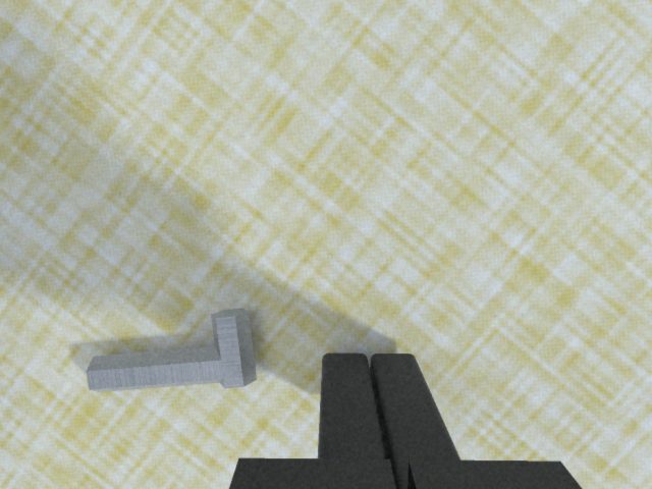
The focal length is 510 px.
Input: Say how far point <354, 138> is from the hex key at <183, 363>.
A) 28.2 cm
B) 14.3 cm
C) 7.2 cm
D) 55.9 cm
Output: C) 7.2 cm
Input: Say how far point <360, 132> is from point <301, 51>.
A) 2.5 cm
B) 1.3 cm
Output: A) 2.5 cm
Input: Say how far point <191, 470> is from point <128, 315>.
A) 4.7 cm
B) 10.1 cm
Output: A) 4.7 cm
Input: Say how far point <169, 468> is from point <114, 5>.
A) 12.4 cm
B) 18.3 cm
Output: A) 12.4 cm
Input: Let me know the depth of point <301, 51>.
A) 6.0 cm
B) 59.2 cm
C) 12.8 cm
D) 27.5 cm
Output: C) 12.8 cm
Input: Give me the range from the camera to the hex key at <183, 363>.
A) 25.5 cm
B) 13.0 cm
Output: B) 13.0 cm
